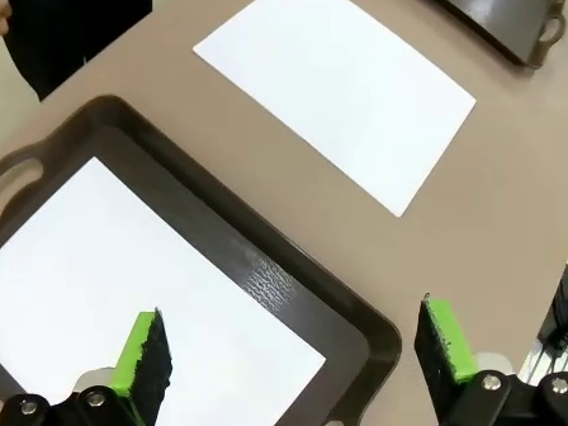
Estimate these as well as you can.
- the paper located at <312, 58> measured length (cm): 29.8
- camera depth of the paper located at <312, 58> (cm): 53.5
